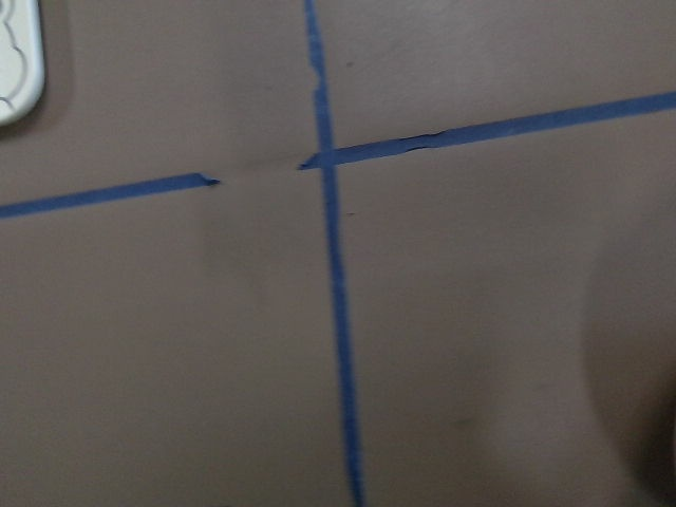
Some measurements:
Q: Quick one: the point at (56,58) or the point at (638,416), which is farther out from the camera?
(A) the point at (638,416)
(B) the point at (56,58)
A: B
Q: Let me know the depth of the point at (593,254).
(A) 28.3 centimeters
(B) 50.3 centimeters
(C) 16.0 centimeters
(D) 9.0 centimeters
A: A
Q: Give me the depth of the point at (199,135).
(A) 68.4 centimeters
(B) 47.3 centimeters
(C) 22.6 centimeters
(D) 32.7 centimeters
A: D
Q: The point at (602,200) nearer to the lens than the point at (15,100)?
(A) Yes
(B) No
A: A
